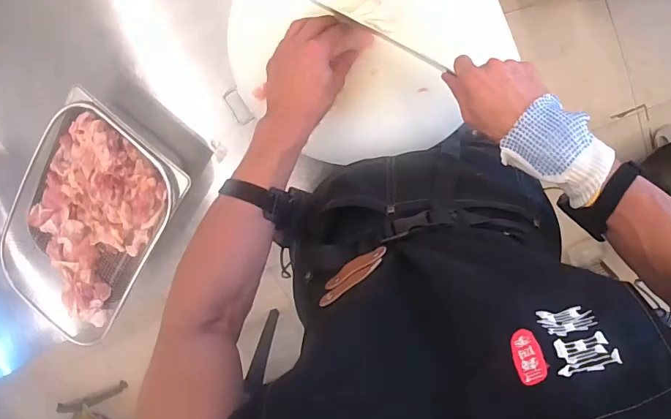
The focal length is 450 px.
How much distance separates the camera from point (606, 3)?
1174 mm

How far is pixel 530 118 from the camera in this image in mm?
415

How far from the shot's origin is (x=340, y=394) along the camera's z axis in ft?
0.83

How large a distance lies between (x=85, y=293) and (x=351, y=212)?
20.36 inches

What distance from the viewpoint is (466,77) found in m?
0.44

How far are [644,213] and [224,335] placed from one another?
0.43 metres

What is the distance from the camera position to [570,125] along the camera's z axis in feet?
1.30

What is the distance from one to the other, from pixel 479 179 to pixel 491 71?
0.396 feet

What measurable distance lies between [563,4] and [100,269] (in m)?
1.52

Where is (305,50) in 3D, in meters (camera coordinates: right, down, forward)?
(-0.038, -0.175, 0.478)

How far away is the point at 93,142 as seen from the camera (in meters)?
0.59

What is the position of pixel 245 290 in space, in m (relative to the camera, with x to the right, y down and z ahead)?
(-0.094, 0.081, 0.452)

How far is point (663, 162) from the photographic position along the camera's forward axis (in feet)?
4.30

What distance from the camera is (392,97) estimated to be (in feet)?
1.96

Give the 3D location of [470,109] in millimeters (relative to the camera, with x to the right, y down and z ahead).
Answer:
(140, -109, 456)

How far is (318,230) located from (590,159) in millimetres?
295

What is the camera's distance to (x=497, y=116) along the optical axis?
0.43 meters
